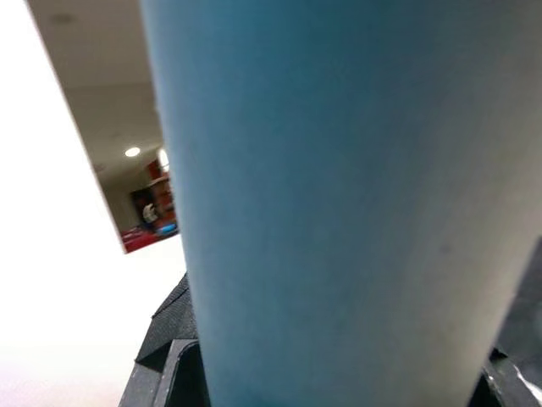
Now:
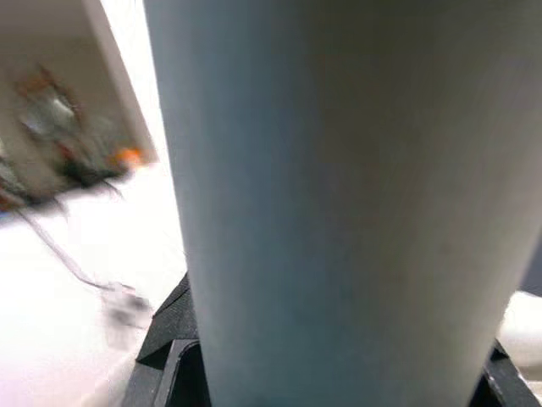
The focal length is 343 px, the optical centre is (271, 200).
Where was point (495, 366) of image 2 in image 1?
on the gripper
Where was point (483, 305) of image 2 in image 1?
on the gripper
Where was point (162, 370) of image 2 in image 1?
on the gripper
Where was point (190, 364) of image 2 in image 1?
on the gripper
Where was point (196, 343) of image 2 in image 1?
on the gripper
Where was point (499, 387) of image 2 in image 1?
on the gripper
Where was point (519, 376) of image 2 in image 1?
on the gripper
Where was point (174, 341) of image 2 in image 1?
on the gripper
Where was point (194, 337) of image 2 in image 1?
on the gripper
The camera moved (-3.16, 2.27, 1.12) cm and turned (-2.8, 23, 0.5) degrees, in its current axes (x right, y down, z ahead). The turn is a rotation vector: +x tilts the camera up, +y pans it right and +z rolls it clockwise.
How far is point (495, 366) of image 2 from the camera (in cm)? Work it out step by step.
Match in image 1: it moves with the camera, so can't triangulate
Estimated depth ≈ 6.4 cm
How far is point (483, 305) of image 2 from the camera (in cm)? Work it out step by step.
Match in image 1: it moves with the camera, so can't triangulate
Estimated depth ≈ 5.2 cm
